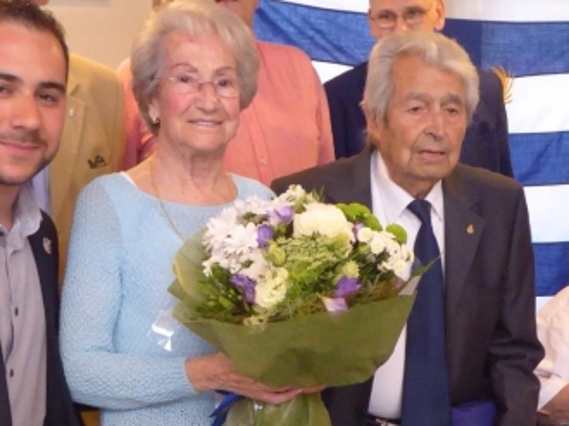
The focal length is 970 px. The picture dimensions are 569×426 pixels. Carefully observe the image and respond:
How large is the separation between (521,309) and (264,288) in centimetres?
97

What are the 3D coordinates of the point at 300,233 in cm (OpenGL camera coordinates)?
(3, -4, -171)

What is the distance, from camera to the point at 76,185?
2.43 meters

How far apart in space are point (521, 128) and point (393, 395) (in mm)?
2713

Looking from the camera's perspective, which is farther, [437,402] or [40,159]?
[437,402]

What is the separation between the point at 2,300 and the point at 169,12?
0.66 m

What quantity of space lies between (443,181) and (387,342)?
28.4 inches

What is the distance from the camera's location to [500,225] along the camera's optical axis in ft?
7.70

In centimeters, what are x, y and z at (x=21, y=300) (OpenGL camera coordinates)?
(-50, -17, -186)

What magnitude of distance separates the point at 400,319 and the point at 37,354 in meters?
0.70

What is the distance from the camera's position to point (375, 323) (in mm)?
1708

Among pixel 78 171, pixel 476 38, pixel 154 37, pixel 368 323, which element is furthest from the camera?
pixel 476 38

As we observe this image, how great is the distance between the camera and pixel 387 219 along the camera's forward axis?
90.7 inches

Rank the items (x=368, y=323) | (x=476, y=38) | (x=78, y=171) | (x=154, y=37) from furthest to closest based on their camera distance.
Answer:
(x=476, y=38), (x=78, y=171), (x=154, y=37), (x=368, y=323)

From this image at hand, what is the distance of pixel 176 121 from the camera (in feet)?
6.43

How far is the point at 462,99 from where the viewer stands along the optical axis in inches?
89.8

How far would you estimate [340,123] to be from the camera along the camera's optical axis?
3007mm

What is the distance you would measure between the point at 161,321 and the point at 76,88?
839 mm

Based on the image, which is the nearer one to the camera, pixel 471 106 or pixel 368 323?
pixel 368 323

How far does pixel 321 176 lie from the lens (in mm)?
2317

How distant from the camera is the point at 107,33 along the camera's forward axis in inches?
168

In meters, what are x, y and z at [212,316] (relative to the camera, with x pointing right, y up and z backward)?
(-0.13, -0.18, -1.72)

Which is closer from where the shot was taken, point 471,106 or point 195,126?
point 195,126
